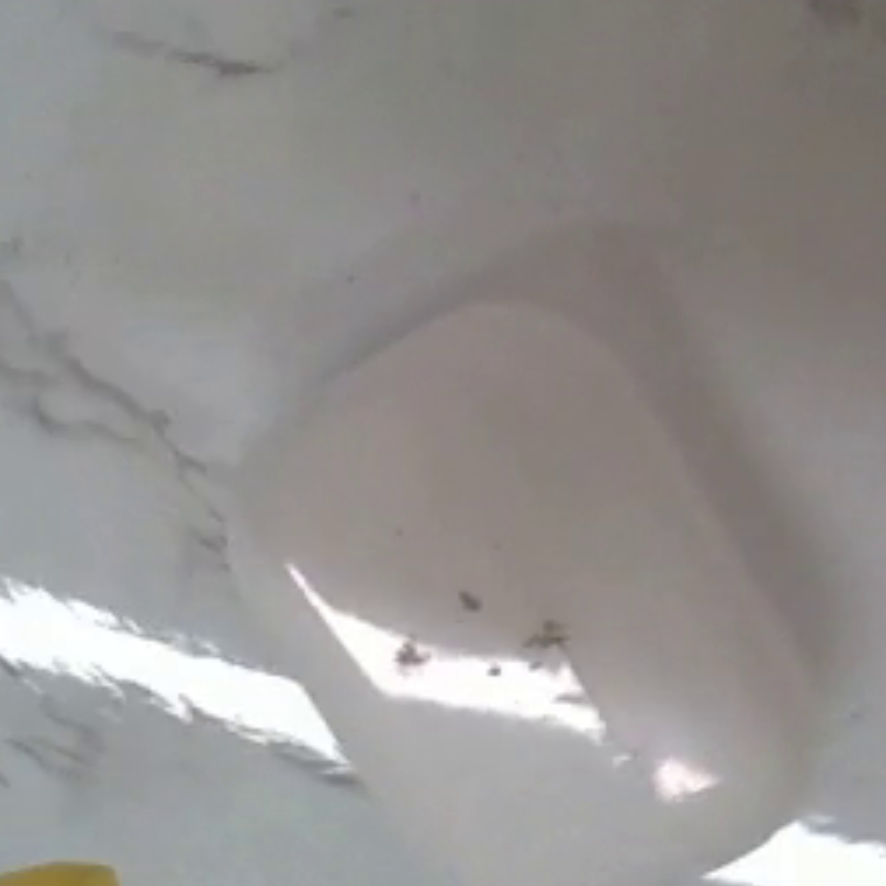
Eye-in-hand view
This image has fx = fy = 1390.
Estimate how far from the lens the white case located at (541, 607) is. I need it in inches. The depth is 5 in.
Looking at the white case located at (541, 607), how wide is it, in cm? About 4 cm.
